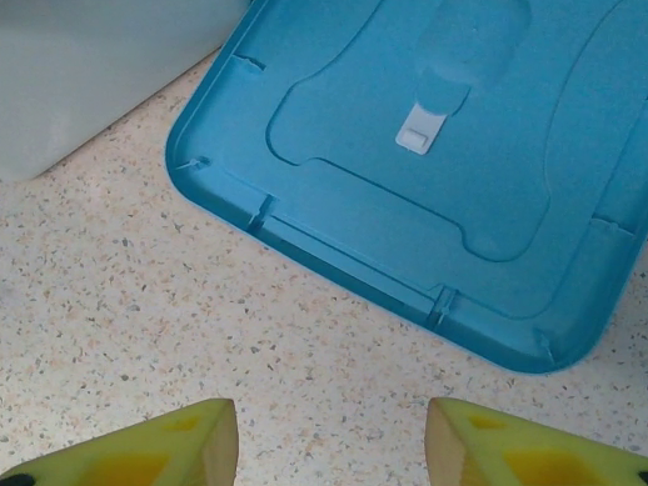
I need the actual distance from the point at <347, 75> to the lid seen at <459, 124>, not the on-screen one. (Unit: centimetres)
about 7.1 cm

Which is the closer of the two, the bin seen at <60, 49> or the lid seen at <459, 124>?
the bin

Please tell me the depth of the point at <156, 183> as seen from the camera. (Unit: centimetres)
about 28.4 cm

